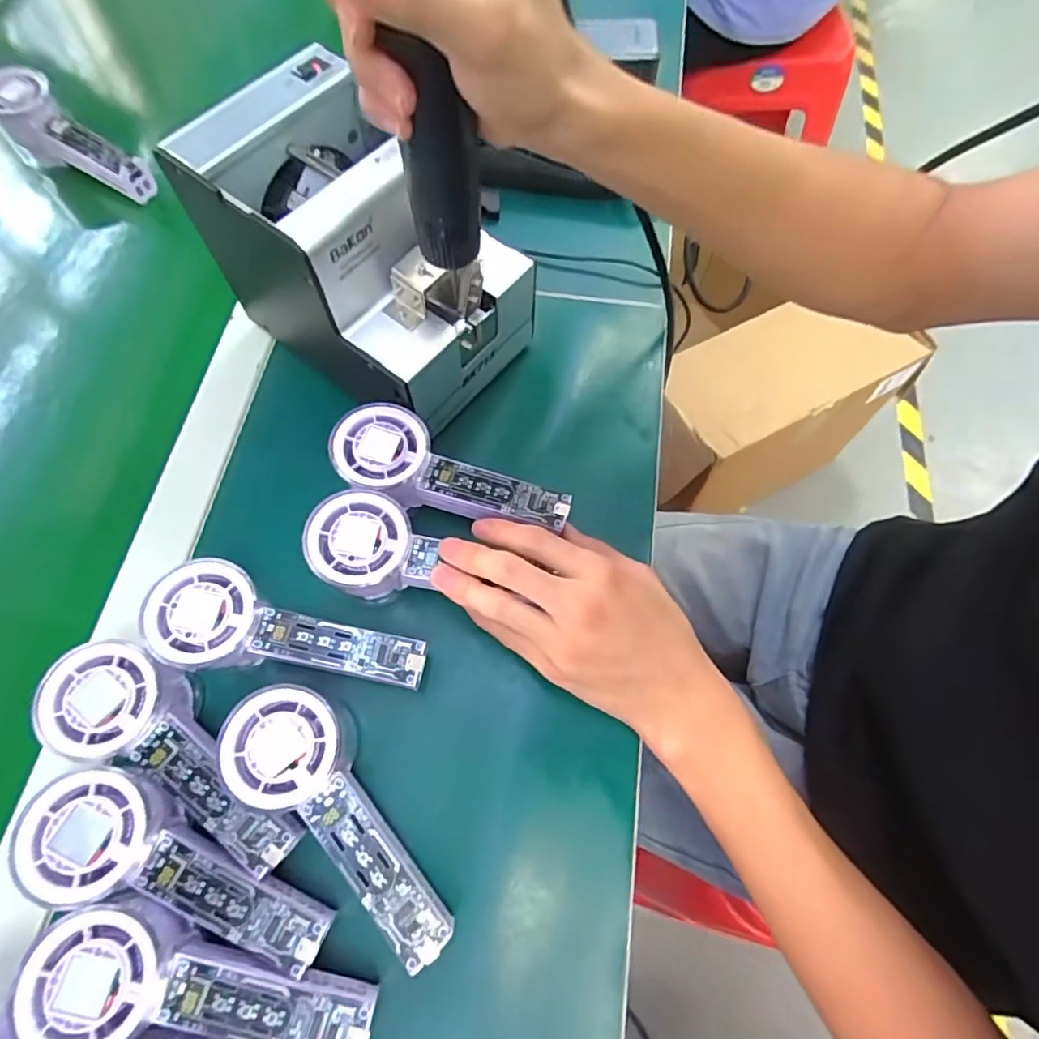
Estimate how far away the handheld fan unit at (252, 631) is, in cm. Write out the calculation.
Edges: (139, 617), (425, 644)
Actual size ≈ 15.5 cm
Apparent size = √((425 - 139)² + (644 - 617)²) = 287 px
Focal length ≈ 590 px
Distance from the camera = focal length · actual size / apparent size = 590 · 15.5 / 287 = 31.9 cm
